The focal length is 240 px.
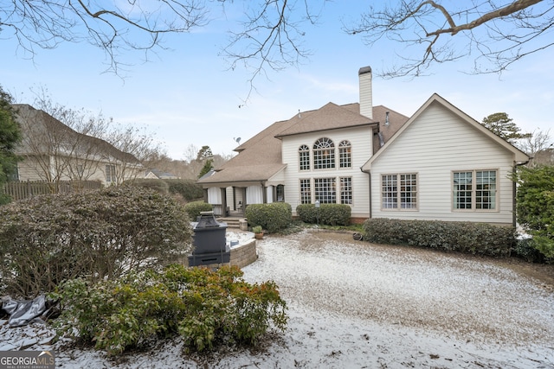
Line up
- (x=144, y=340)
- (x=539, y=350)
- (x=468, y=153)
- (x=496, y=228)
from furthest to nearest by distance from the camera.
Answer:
1. (x=468, y=153)
2. (x=496, y=228)
3. (x=539, y=350)
4. (x=144, y=340)

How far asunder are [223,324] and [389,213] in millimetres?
10841

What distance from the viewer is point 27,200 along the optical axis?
380cm

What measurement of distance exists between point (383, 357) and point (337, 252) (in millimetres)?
5827

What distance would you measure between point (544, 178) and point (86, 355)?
1048 cm

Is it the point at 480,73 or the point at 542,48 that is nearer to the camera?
the point at 542,48

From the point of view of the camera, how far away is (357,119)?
43.8 feet

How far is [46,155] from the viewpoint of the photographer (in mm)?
11648

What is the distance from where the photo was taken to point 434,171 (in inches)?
416

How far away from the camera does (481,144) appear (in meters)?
9.76

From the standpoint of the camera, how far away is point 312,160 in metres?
14.4

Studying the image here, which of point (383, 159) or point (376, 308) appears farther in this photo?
point (383, 159)

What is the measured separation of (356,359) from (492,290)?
4907 millimetres

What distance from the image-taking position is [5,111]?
24.3 ft

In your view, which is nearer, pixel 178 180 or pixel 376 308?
pixel 376 308

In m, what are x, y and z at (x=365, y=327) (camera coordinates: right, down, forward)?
(1.41, 2.26, 3.77)

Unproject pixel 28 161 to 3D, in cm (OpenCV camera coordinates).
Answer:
(-1302, -123, 1249)

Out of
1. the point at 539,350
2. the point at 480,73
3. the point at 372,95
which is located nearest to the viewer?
the point at 539,350

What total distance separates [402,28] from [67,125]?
48.2 ft

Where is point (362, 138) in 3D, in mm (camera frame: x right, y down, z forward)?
(4743, -2552, 13234)

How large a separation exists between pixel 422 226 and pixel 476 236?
1.52 metres

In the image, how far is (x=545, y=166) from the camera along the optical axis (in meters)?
6.93

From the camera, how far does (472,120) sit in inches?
376
